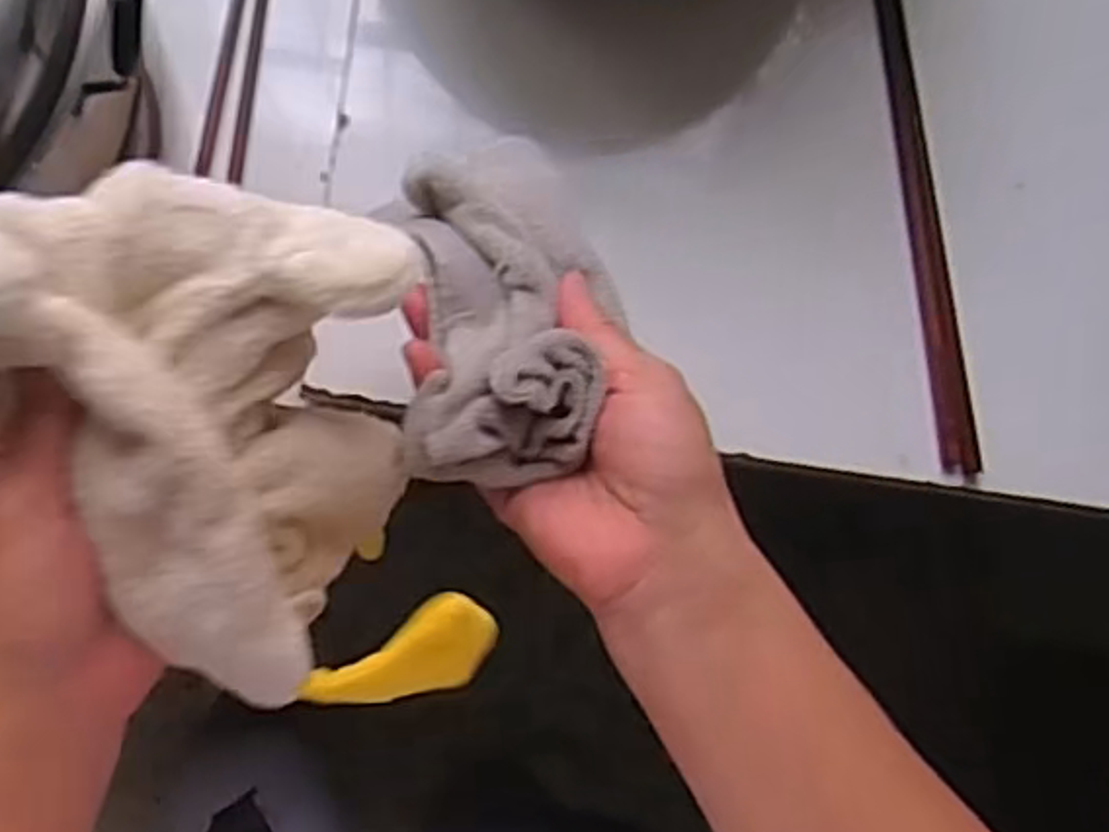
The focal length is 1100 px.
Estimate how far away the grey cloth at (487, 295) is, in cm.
37.4
